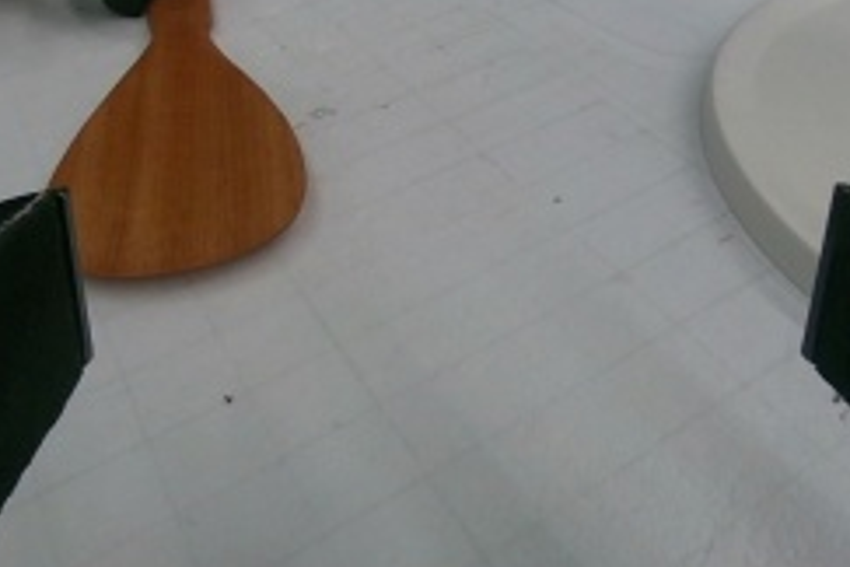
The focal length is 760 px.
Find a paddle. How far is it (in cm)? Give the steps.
Position in the image: (180, 173)
Endpoints: (60, 161), (245, 77)
Span in pixels = √((245 − 60)² + (161 − 77)²) = 203 px
True span ≈ 6.6 cm
Distance from the camera = focal length × true span / span in pixels = 760 × 6.6 / 203 = 24.7 cm
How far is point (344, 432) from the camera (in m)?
0.16
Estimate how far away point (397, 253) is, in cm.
20.4
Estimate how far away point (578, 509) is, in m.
0.15
